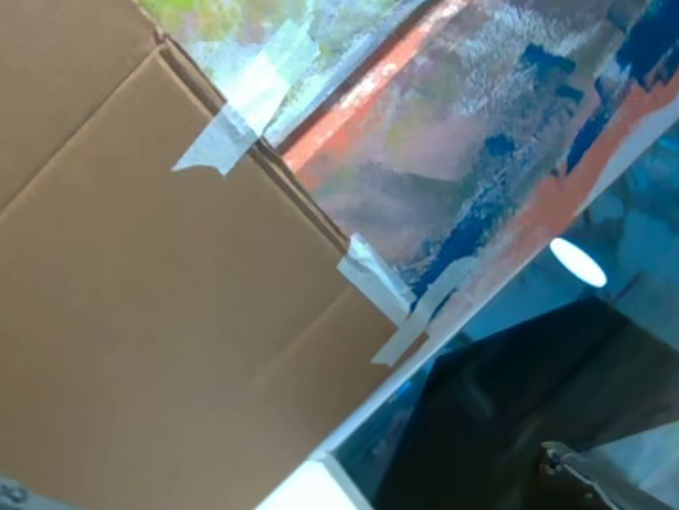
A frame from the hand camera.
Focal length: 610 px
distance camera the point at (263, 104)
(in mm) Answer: approximately 536 millimetres
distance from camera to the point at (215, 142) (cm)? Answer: approximately 52.3 centimetres
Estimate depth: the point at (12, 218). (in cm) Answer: approximately 44.8 centimetres
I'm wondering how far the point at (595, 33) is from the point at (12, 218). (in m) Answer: approximately 0.657 metres
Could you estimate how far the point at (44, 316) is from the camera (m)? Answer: approximately 0.512 metres
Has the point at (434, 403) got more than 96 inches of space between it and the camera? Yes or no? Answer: no
